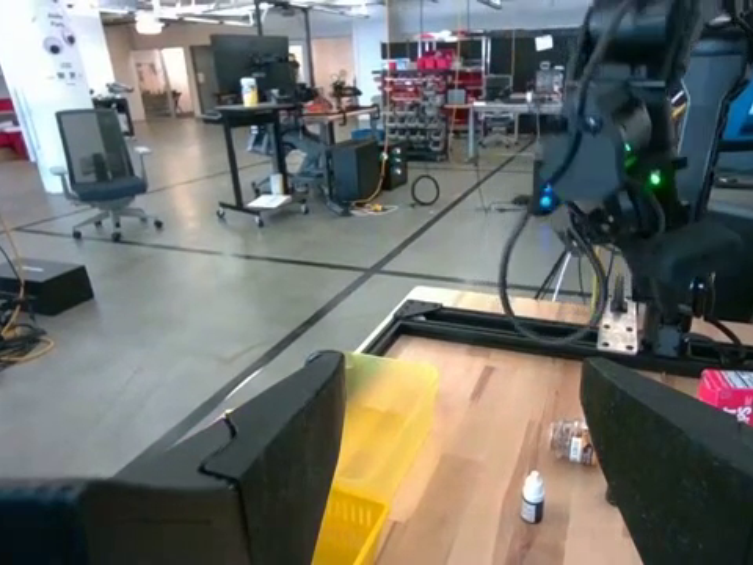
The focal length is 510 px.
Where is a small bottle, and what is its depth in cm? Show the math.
Location: (534, 493)
Edge pixels: (532, 471), (532, 523)
Apparent size = 523 - 471 = 52 px
Actual size: about 4.5 cm
Depth = focal length * actual size / apparent size = 510 * 4.5 / 52 = 44.1 cm
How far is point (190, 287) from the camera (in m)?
3.100
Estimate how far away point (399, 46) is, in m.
5.309
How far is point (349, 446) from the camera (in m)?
0.536
